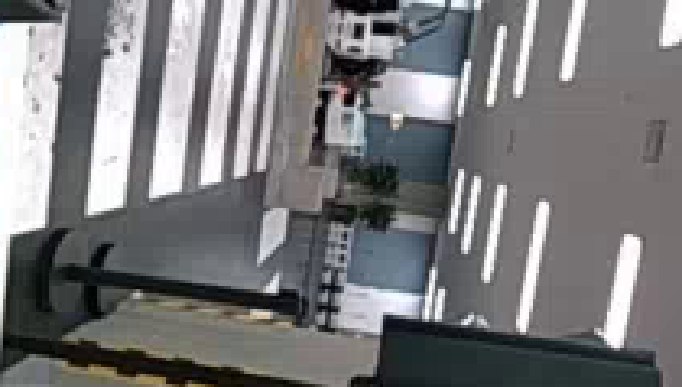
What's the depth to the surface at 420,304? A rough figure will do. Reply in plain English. Roughly 11.2m.
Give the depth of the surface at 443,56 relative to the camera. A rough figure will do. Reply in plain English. About 10.9m.
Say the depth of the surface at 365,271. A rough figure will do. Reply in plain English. I'd say 11.3m.
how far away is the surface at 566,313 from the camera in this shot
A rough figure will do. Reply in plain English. Depth: 5.3m.
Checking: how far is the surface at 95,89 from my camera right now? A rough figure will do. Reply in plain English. Looks like 2.6m.
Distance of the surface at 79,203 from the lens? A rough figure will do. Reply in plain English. Somewhere near 2.6m.
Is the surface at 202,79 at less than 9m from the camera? Yes.
